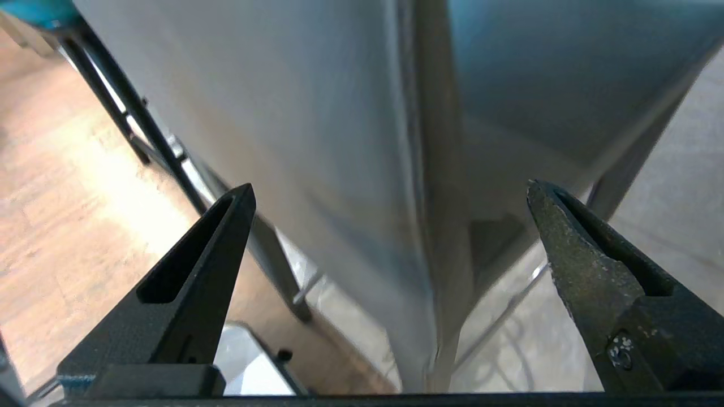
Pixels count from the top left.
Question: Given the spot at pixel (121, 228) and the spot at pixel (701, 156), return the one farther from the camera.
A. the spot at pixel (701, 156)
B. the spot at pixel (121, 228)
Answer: B.

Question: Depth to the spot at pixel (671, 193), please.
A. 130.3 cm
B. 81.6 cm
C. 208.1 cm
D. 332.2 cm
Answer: B.

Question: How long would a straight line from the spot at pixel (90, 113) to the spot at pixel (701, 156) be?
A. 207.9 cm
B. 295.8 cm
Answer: A.

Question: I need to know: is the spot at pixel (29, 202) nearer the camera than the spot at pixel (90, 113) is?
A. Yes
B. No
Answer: A.

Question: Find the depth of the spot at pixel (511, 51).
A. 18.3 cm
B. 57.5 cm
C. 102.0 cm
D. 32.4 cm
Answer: D.

